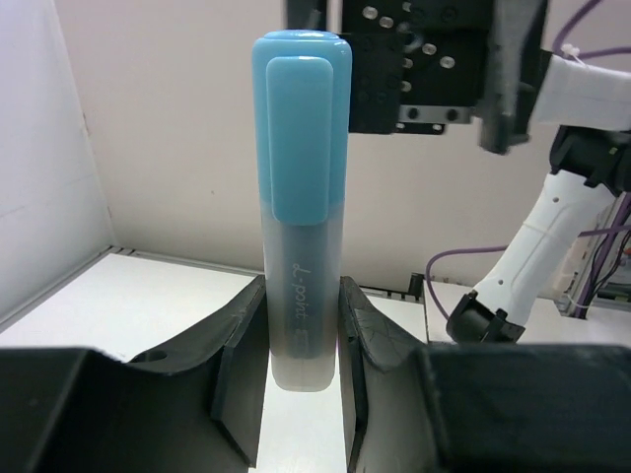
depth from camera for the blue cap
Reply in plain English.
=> The distance between the lens and the blue cap is 8.5 cm.
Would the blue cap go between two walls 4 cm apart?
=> Yes
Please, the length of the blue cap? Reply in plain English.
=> Taking its longest dimension, the blue cap measures about 4.7 cm.
